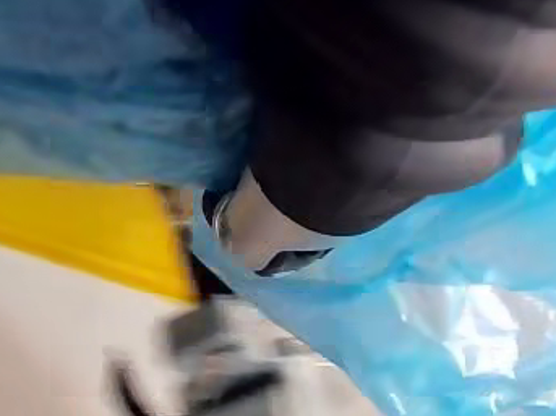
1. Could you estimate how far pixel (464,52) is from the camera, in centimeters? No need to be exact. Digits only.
6
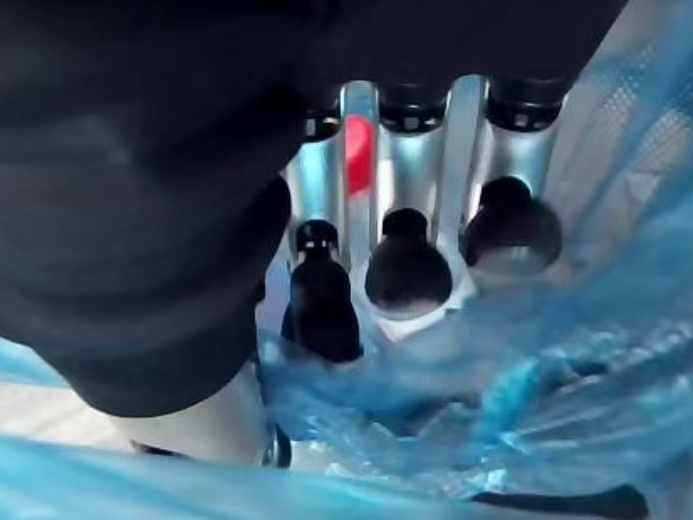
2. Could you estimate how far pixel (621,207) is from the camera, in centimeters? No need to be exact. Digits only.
16
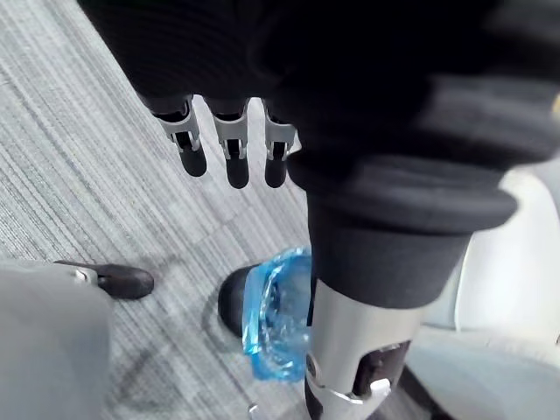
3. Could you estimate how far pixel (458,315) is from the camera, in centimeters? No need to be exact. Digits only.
60
